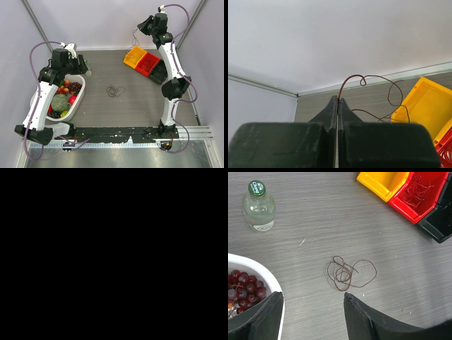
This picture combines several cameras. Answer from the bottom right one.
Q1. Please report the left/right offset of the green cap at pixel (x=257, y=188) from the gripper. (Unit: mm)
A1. Left: 92 millimetres.

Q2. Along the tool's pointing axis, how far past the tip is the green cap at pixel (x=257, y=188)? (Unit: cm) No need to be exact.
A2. About 20 centimetres.

